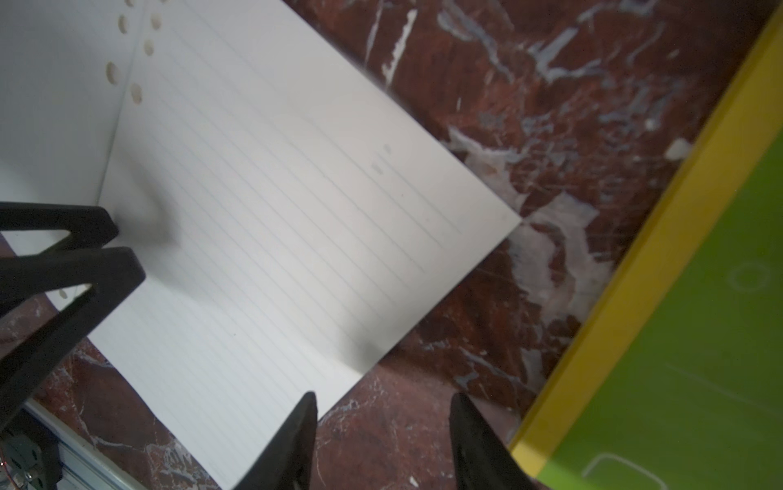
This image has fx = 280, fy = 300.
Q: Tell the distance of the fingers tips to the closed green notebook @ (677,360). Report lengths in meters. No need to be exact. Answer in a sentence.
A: From the end effector fingertips to the closed green notebook @ (677,360) it is 0.08 m.
